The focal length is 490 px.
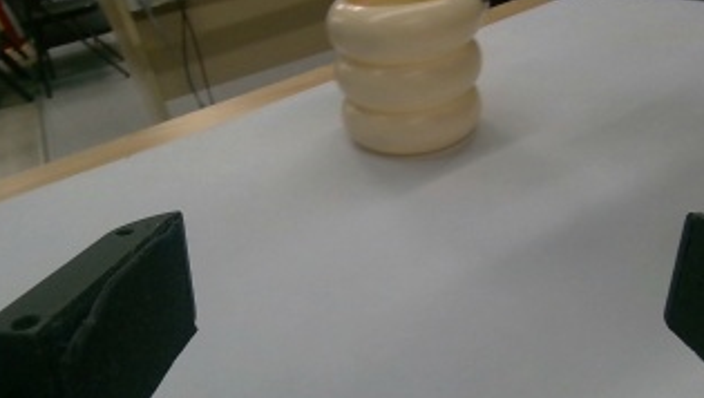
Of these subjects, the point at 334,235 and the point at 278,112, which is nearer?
the point at 334,235

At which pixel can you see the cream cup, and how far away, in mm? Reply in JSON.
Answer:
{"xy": [407, 68], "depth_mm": 305}

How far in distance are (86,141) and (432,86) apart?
2318 mm

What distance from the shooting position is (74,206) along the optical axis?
0.358 m

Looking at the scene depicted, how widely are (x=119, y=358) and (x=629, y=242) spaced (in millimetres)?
243

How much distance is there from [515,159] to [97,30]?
338.2cm

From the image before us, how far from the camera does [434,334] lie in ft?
0.698

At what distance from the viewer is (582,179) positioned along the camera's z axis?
0.289 meters

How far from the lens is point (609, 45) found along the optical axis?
45.7cm

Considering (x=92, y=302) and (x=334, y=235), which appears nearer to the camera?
(x=92, y=302)

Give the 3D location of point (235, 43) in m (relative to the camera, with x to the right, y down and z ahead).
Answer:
(-0.350, -0.471, 1.516)

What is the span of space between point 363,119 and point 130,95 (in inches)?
105.60

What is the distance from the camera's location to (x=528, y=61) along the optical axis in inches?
17.90

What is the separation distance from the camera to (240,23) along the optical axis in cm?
149.6

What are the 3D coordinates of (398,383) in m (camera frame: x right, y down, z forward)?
(0.019, 0.076, 0.194)

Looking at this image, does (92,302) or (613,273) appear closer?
(92,302)

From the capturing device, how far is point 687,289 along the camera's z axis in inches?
3.36

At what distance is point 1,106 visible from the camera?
2899mm
